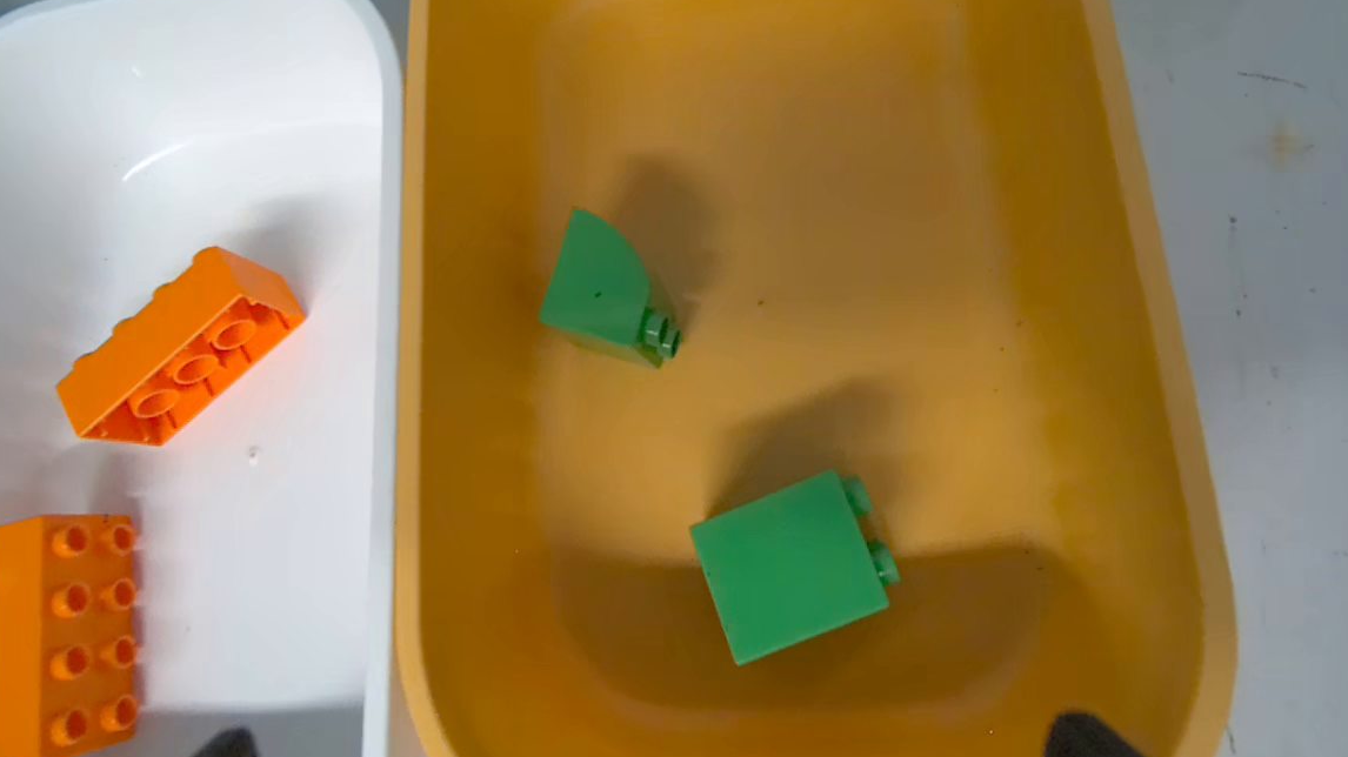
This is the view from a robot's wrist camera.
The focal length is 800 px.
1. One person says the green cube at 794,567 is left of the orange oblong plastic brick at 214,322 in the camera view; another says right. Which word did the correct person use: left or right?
right
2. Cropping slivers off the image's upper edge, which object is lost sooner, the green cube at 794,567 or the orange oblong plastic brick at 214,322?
the orange oblong plastic brick
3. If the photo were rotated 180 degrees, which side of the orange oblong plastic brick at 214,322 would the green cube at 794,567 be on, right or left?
left
